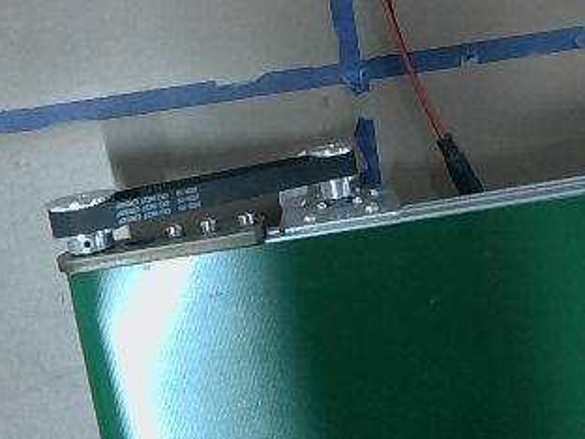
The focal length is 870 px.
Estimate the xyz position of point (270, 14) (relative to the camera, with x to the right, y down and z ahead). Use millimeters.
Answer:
(-10, -92, 384)

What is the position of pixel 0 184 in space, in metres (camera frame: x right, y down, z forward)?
(-0.134, -0.016, 0.403)

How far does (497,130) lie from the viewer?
0.40 metres

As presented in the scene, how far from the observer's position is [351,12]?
384mm

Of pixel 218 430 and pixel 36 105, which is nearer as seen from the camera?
pixel 218 430

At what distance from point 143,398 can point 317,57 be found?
16.4 centimetres

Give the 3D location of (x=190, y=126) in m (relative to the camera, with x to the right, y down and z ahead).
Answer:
(-0.047, -0.042, 0.396)

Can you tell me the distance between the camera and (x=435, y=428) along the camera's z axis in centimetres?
34.6

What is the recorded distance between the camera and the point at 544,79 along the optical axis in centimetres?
38.9

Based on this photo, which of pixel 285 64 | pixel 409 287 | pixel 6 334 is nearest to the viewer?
pixel 409 287

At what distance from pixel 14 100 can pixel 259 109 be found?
0.365 ft

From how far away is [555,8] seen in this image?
0.38m

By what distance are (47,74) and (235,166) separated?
94 mm

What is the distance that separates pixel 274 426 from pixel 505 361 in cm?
9.3

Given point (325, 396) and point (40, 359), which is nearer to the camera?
point (325, 396)

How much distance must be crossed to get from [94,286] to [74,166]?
0.08m

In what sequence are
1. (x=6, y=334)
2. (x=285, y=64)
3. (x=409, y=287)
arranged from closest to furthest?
(x=409, y=287) → (x=285, y=64) → (x=6, y=334)

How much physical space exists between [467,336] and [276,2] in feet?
0.55

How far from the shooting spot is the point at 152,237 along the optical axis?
34.6 cm

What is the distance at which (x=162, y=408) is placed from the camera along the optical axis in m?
0.35

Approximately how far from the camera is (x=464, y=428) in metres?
0.35

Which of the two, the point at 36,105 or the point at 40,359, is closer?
the point at 36,105

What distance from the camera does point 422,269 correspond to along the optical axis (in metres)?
0.33
